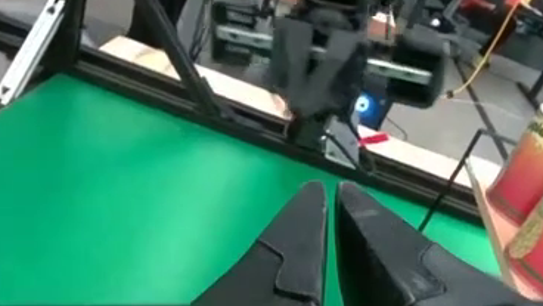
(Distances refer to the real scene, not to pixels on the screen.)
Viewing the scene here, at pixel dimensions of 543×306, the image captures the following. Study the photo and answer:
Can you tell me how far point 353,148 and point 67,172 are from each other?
390 mm

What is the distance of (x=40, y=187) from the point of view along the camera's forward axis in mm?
494

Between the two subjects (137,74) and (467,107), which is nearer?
(137,74)

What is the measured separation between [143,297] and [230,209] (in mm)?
157

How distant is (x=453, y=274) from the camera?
0.213 feet

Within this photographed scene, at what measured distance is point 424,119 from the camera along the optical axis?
327.2 centimetres

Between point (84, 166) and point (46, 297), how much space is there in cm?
17.6

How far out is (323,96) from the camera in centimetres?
35.0

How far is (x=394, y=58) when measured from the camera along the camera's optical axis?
1.191 feet

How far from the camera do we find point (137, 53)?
0.794 metres

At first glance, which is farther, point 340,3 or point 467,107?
point 467,107

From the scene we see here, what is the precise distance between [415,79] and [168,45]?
0.376 metres

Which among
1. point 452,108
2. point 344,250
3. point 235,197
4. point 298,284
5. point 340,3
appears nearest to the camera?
point 298,284

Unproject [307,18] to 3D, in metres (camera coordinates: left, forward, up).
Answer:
(-0.027, 0.355, 0.101)

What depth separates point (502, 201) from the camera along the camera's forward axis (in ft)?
1.406

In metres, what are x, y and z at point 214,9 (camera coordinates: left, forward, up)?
(0.045, 0.376, 0.113)

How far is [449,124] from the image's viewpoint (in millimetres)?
3314

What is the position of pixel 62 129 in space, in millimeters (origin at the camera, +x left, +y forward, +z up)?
(248, 580, 29)

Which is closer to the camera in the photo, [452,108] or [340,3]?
[340,3]

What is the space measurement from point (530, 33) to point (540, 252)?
4816 millimetres

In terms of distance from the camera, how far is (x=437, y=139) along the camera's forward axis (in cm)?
305.4

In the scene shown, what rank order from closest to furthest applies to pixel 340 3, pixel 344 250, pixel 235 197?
pixel 344 250 < pixel 340 3 < pixel 235 197

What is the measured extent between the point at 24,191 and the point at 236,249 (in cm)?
21.7
